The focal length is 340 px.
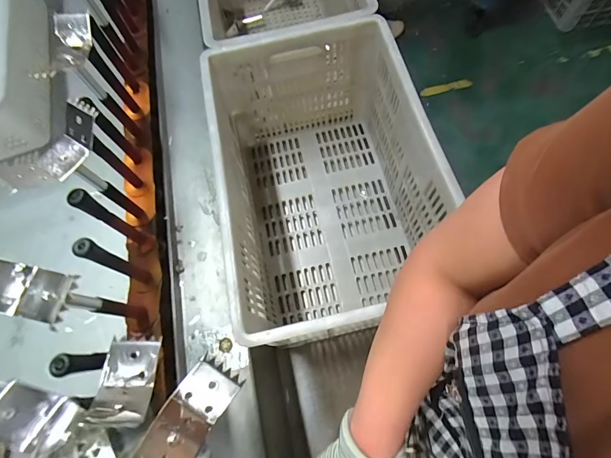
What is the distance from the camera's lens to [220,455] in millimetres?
432

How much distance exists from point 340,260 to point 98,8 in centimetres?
56.7

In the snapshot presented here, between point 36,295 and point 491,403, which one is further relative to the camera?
point 36,295

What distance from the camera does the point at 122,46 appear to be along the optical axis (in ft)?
1.87

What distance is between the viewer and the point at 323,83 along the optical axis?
65.4 centimetres

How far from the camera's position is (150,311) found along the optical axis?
48.0cm

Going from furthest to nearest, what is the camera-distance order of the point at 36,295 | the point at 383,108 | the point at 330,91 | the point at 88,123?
the point at 330,91 → the point at 383,108 → the point at 88,123 → the point at 36,295

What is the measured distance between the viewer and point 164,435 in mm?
293

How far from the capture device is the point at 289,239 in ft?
2.25

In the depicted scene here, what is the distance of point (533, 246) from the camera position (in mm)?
232

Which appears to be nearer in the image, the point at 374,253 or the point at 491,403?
the point at 491,403

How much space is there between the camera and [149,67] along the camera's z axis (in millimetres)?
643

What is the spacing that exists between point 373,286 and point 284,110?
400 millimetres

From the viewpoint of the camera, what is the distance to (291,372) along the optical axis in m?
0.63

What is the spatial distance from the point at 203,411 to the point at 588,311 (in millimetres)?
300

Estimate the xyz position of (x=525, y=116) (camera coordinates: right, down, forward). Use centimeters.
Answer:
(91.8, -47.1, 138.4)

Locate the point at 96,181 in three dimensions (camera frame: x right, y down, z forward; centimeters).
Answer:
(-25.8, -6.0, 43.0)

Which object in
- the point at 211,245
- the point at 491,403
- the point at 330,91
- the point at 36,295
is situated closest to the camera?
the point at 491,403

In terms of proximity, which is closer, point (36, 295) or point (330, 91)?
point (36, 295)

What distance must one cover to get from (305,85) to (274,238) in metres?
0.30

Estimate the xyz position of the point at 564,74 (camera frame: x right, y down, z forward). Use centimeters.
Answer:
(107.5, -64.2, 136.6)

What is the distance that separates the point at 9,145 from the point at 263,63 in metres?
0.44

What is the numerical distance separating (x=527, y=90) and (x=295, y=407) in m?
1.55
